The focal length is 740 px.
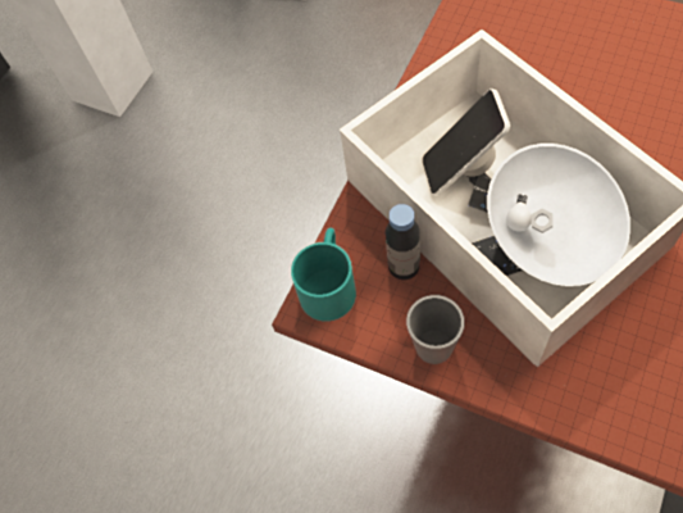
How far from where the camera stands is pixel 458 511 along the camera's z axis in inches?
63.55

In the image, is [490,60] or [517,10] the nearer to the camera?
[490,60]

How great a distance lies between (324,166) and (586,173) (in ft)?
3.835

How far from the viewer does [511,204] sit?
0.958 m

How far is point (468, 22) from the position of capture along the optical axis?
1.211 meters

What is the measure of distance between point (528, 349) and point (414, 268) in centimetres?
18.0

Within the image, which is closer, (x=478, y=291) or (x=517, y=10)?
(x=478, y=291)

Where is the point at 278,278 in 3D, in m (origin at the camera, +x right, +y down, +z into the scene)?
(-0.161, 0.057, 1.916)

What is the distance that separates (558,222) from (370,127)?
28.0 centimetres

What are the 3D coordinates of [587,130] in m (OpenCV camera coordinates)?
(0.325, -0.167, 0.971)

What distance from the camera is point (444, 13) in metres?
1.225

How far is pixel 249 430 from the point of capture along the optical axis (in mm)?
1740

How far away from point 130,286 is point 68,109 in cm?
66.6

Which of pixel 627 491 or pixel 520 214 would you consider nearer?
pixel 520 214

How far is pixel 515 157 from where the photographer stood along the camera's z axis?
0.941 m

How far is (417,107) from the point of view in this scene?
1054 millimetres

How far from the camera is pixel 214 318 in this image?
1.881m
